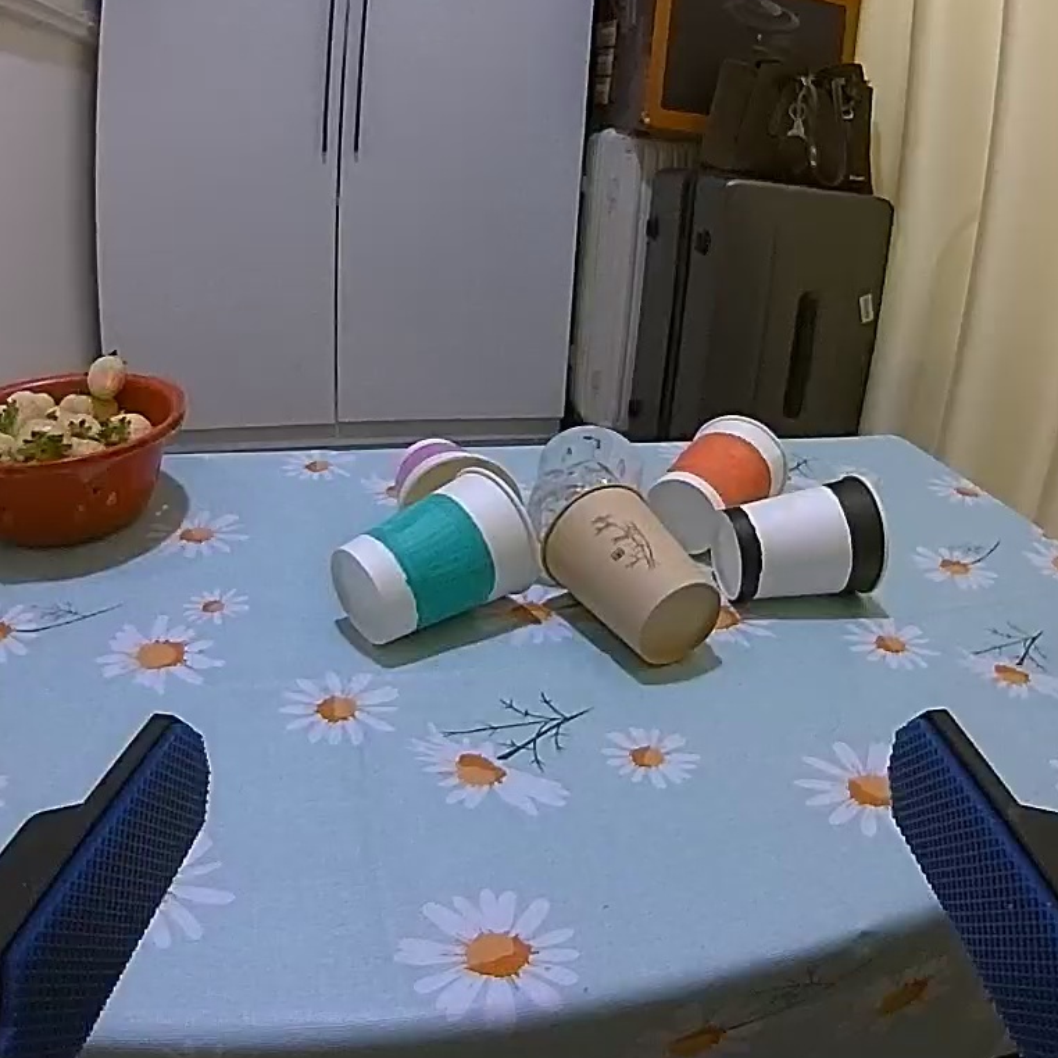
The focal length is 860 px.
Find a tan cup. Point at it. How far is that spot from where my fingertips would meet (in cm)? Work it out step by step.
Where the fingertips would meet: pixel (552, 707), depth ≈ 13.1 cm
Tan cup: pixel (607, 549), depth ≈ 44.2 cm
Forward = object depth - fingertip depth = 44.2 - 13.1 = 31.1 cm
Right of the fingertips ≈ 2.8 cm
Down from the fingertips ≈ -0.1 cm
Total distance = sqrt(forward^2 + right^2 + down^2) = sqrt(31.1^2 + 2.8^2 + (-0.1)^2) = 31.2 cm
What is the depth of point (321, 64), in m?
1.50
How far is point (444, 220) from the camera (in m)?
1.70
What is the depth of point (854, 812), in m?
0.34
